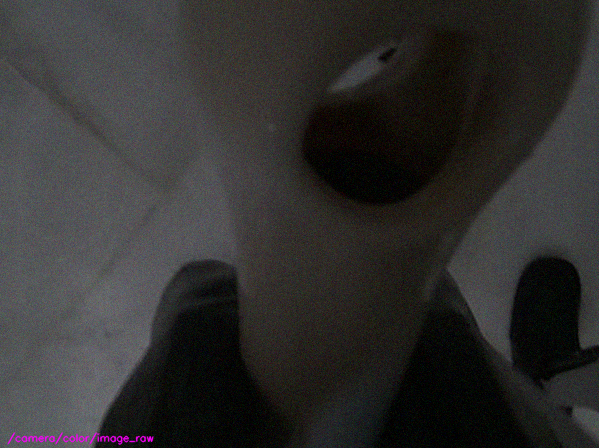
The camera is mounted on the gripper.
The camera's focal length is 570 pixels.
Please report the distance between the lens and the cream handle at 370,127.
It's roughly 6.2 cm from the lens.
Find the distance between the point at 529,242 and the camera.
Maybe 62.0 cm.
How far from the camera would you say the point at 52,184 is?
58.9 cm or so.
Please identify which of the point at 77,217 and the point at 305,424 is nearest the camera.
Looks like the point at 305,424.
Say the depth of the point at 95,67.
About 58.5 cm from the camera.
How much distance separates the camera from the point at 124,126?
Roughly 58.9 cm.
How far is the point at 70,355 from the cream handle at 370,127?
It comes to 61.1 cm.
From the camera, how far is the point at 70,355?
Looks like 59.6 cm.
